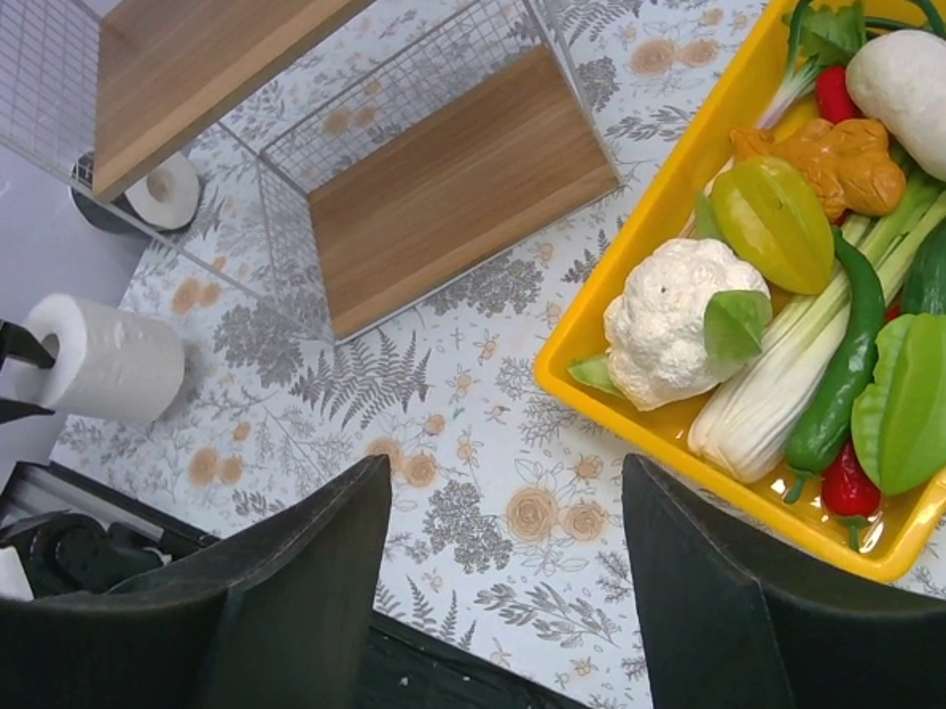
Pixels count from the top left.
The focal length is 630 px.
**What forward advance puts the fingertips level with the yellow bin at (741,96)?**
14.6 in

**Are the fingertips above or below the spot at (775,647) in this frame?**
above

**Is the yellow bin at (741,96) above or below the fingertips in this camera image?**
above

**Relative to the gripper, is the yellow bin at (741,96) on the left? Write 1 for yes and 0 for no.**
0

